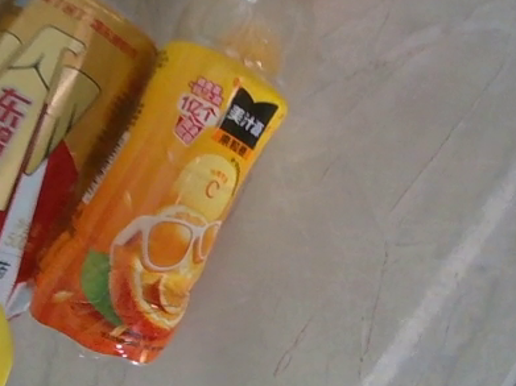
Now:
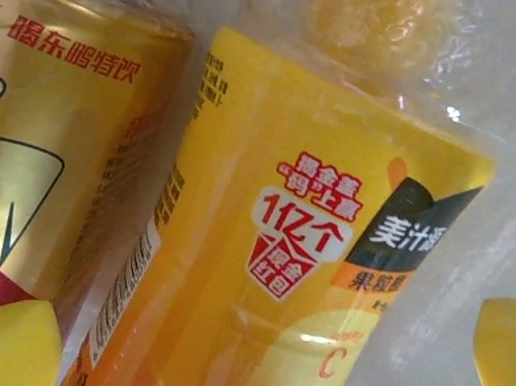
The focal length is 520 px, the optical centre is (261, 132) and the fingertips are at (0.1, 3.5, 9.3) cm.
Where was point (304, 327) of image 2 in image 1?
[198, 161]
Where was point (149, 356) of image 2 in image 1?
[124, 181]
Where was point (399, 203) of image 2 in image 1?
[238, 99]
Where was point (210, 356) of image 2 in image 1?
[153, 176]
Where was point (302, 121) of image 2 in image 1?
[200, 64]
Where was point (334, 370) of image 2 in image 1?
[213, 195]
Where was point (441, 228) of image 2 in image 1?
[261, 123]
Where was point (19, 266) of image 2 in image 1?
[71, 140]
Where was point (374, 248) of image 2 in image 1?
[229, 122]
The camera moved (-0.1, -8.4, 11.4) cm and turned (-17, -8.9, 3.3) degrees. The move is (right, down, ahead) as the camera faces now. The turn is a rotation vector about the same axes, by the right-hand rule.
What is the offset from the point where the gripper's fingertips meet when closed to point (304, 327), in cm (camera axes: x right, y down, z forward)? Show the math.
Same point in image 1: (198, 161)
Lens distortion: small
Without the rotation = (198, 161) rotated by (17, 8.9, -3.3) degrees = (276, 6)
Shift in y = 6 - 327 = -321 px
Pixels from centre = 6 - 132 = -126 px
Depth = (focal length × move down - pixels from centre × move ahead) / shift = (520 × (-8.4) - (-126) × 11.4) / (-321) = (-4368 - (-1436.4)) / (-321) = -2931.6 / (-321) = 9.1 cm
Right of the camera = (x - centre x) × depth / focal length = (304 - 261) × 9.1 / 520 = 0.8 cm
Down from the camera = (y - centre y) × depth / focal length = (327 - 132) × 9.1 / 520 = 3.4 cm
From the fingertips = (right, down, depth) - fingertips = (0.8, 3.4, 9.1) - (0.1, 3.5, 9.3) = (0.7, -0.1, -0.2) cm
Is that point where the fingertips would close? yes
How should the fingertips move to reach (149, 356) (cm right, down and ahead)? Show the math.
Same point in image 1: (124, 181)
Lens distortion: small
Without the rotation = (124, 181) rotated by (17, 8.9, -3.3) degrees = (205, 31)
Shift in y = 31 - 356 = -325 px
Pixels from centre = 31 - 132 = -101 px
Depth = (focal length × move down - pixels from centre × move ahead) / shift = (520 × (-8.4) - (-101) × 11.4) / (-325) = (-4368 - (-1151.4)) / (-325) = -3216.6 / (-325) = 9.9 cm
Right of the camera = (x - centre x) × depth / focal length = (149 - 261) × 9.9 / 520 = -2.1 cm
Down from the camera = (y - centre y) × depth / focal length = (356 - 132) × 9.9 / 520 = 4.3 cm
From the fingertips = (right, down, depth) - fingertips = (-2.1, 4.3, 9.9) - (0.1, 3.5, 9.3) = (-2.2, 0.8, 0.6) cm
Is that point where the fingertips would close? maybe
